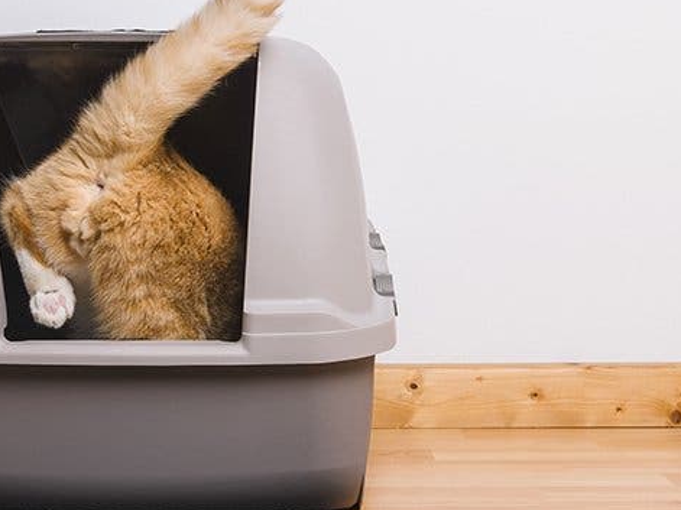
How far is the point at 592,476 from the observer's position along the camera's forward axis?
5.37 ft

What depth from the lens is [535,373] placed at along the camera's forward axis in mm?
1936

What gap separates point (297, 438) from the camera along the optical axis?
1397 millimetres

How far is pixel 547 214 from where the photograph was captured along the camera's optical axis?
1942 mm

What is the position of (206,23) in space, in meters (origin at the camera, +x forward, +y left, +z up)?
(1.42, 0.15, 0.26)

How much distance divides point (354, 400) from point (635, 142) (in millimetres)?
749

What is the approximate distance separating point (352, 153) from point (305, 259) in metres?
0.14

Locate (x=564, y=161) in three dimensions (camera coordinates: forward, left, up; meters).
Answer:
(1.93, -0.34, 0.14)

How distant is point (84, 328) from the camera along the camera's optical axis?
5.03ft

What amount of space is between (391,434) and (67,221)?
2.24ft

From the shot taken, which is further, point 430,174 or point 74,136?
point 430,174

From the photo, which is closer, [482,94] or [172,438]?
[172,438]

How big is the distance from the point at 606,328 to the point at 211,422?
0.78 metres

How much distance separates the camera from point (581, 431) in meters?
1.93

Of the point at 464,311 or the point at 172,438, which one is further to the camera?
the point at 464,311

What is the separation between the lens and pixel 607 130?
1.93 metres

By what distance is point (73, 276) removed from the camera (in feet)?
4.96

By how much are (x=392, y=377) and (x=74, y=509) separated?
25.2 inches

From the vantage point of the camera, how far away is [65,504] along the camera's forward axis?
4.71 feet

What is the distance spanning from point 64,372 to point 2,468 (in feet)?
0.45

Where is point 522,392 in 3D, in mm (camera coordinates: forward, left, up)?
(1941, -281, -212)
